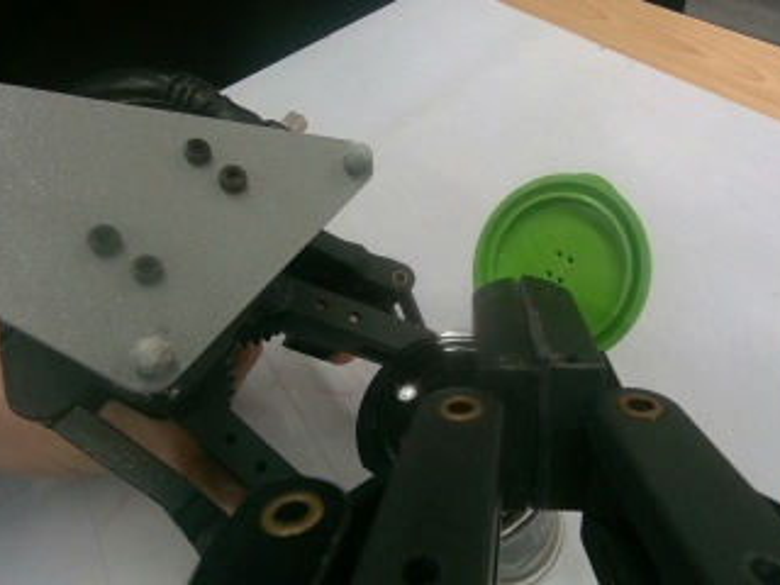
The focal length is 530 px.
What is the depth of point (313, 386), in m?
0.240
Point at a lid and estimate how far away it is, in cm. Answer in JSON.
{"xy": [566, 237], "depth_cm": 11.3}
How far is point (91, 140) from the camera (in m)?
0.078
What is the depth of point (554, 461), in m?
0.076
